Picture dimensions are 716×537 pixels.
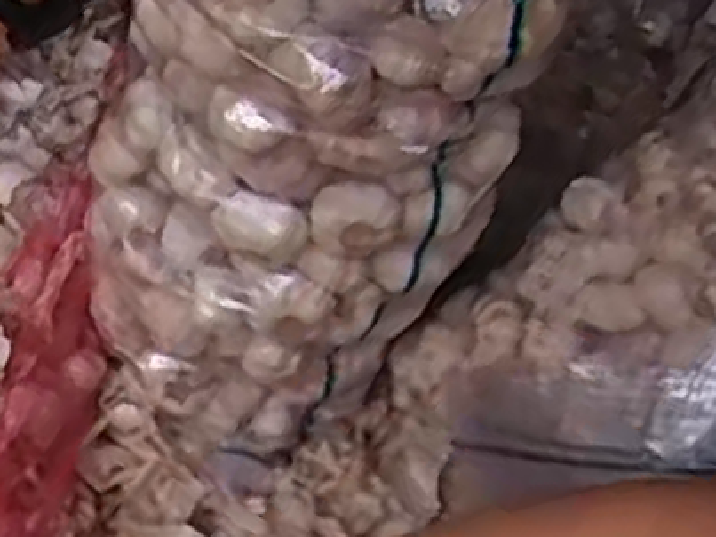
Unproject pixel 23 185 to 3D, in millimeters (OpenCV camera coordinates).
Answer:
(-278, -68, 953)

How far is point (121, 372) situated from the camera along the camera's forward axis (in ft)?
3.008

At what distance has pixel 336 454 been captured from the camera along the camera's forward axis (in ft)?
3.081

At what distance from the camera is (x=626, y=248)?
2.922 feet

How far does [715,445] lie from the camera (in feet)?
2.687

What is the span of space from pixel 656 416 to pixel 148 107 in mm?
397

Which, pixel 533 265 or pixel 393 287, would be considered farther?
pixel 533 265

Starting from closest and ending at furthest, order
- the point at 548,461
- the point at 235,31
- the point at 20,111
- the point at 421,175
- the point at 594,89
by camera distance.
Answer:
the point at 235,31 → the point at 421,175 → the point at 548,461 → the point at 20,111 → the point at 594,89

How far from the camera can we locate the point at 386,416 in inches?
40.50

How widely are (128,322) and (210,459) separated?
0.443ft

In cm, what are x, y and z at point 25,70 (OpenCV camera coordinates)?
(-32.0, -19.0, 109.4)

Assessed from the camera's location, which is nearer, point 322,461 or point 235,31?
point 235,31

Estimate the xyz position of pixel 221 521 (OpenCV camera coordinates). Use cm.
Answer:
(-10.2, 18.6, 88.2)

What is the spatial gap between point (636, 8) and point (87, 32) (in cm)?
89.3

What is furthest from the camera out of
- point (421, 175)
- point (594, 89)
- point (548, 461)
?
point (594, 89)

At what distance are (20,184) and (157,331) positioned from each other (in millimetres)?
201

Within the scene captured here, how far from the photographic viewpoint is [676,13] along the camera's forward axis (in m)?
1.686

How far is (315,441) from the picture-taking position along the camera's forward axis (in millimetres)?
950

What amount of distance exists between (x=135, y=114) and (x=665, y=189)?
0.385 metres

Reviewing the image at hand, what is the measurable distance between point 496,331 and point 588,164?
0.510 metres

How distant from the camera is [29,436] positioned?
32.22 inches

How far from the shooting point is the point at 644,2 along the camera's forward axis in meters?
1.673
